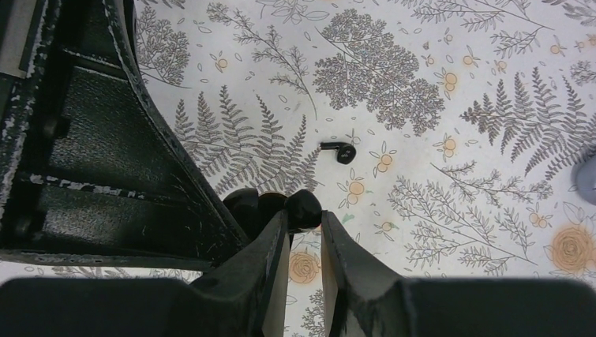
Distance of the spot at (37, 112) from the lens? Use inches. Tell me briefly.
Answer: Maybe 3.8 inches.
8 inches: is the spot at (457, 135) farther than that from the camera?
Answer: Yep
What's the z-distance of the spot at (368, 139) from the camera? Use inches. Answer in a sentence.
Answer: The camera is 11.8 inches from the spot at (368, 139).
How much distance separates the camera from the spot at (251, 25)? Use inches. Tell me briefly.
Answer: Maybe 11.7 inches.
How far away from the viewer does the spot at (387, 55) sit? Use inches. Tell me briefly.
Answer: 12.0 inches, roughly.
